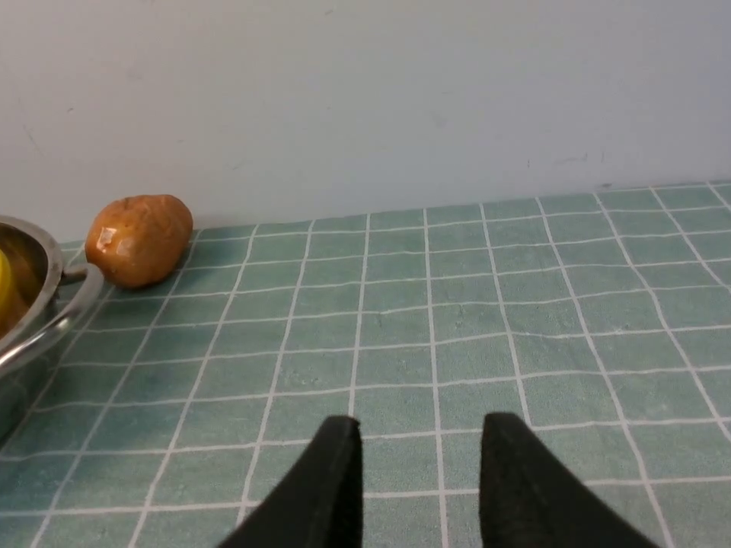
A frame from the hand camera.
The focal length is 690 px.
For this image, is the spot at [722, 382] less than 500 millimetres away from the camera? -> yes
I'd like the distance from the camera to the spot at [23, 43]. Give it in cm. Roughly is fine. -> 54 centimetres
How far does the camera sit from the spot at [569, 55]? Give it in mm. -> 522 millimetres
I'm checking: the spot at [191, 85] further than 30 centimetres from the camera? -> yes
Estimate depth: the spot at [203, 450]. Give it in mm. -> 373 millimetres
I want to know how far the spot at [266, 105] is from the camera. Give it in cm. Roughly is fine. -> 56 centimetres
